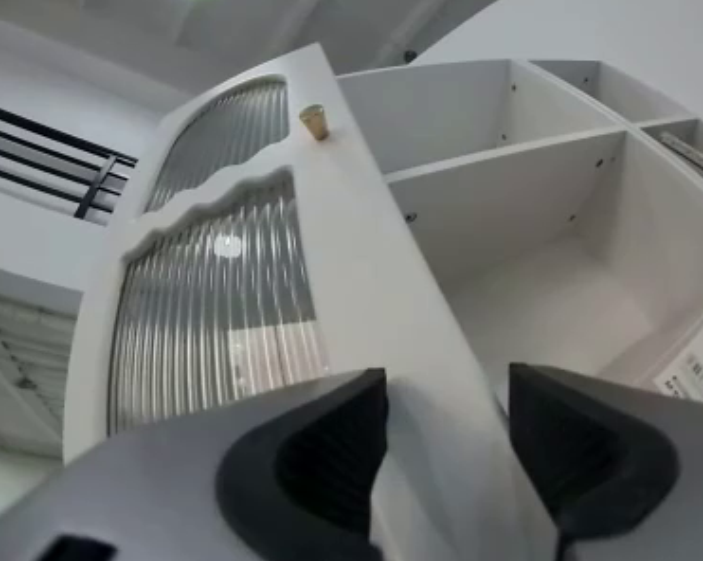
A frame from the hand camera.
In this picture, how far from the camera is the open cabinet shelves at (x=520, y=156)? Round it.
About 0.27 m from the camera.
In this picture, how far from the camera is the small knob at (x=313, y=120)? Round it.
About 0.17 m from the camera.
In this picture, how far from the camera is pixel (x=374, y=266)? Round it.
About 0.13 m from the camera.
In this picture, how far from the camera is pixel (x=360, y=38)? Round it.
About 3.32 m from the camera.
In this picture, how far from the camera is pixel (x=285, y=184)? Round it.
About 0.18 m from the camera.
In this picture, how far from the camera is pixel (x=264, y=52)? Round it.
About 3.26 m from the camera.
